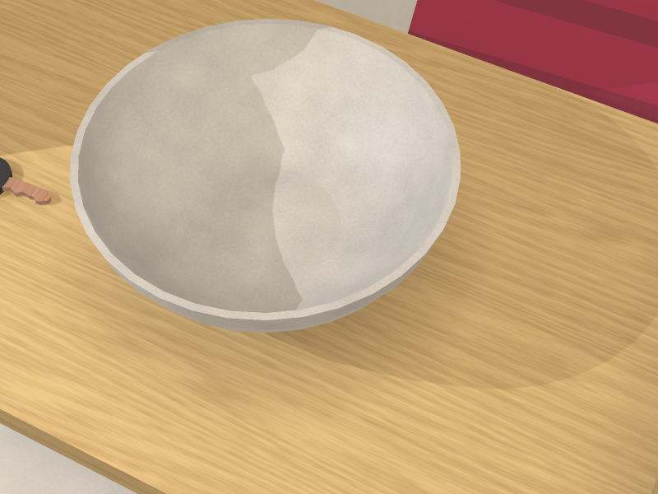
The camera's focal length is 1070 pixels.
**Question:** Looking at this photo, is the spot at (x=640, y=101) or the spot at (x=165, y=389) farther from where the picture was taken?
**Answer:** The spot at (x=640, y=101) sits farther back.

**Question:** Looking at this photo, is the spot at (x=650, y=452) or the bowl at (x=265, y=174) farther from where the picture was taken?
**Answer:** The bowl at (x=265, y=174) sits farther back.

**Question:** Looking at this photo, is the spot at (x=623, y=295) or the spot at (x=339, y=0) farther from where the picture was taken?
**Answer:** The spot at (x=339, y=0) sits farther back.

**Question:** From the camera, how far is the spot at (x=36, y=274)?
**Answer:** 43.4 centimetres, roughly.

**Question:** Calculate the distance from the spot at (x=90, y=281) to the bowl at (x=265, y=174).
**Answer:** It's about 8.8 centimetres.

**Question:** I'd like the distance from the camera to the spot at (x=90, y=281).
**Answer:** About 43.3 centimetres.

